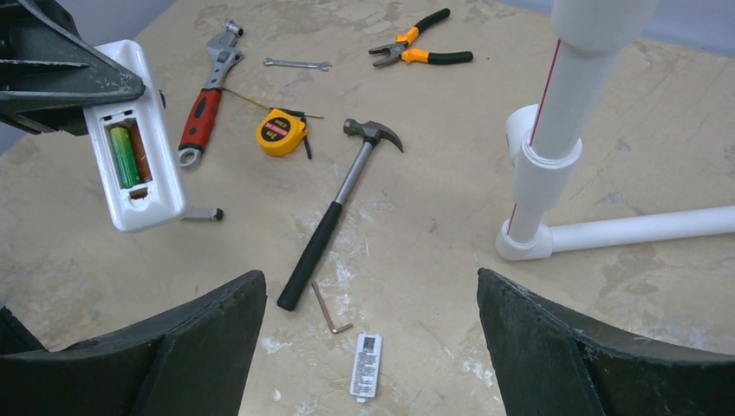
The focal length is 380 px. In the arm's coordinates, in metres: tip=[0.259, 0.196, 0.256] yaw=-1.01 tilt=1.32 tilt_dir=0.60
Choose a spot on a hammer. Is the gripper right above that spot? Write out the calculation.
Hammer: pixel (374, 132)
Going straight down, the gripper lands at: (414, 361)
Error right in the picture: about -0.033 m
Error up in the picture: about 0.258 m
Picture right, in the arm's axes = (cos(yaw), sin(yaw)) = (cos(-1.01), sin(-1.01)) = (0.532, -0.847)
Picture up, in the arm's axes = (-sin(yaw), cos(yaw)) = (0.847, 0.532)
Move = error right * picture right + error up * picture up = -0.033 * (0.532, -0.847) + 0.258 * (0.847, 0.532) = (0.201, 0.165) m
Target = tip + move = (0.259, 0.196) + (0.201, 0.165) = (0.460, 0.361) m
Distance to move = sqrt(0.201^2 + 0.165^2) = 0.260 m
Lined up (within 0.02 m)? 0.260 >= 0.02, so no
